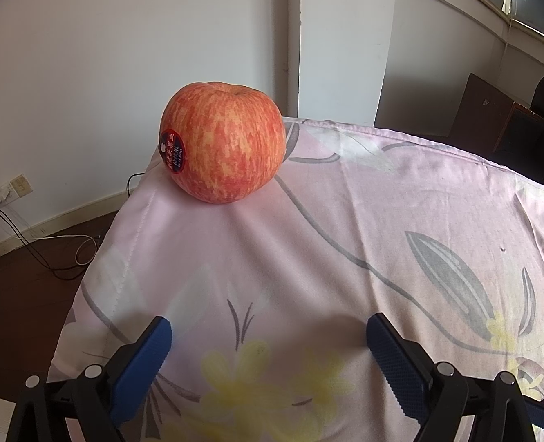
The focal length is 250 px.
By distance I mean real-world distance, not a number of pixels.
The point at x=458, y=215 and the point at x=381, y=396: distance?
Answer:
5.9 in
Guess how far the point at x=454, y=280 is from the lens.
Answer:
4.9 in
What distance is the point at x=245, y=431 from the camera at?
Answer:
3.1 in
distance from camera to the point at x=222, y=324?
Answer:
4.4 in
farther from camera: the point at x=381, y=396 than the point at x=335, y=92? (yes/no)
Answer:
no
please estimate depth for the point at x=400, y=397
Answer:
2.7 in
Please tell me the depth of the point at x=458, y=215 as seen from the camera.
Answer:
6.3 in
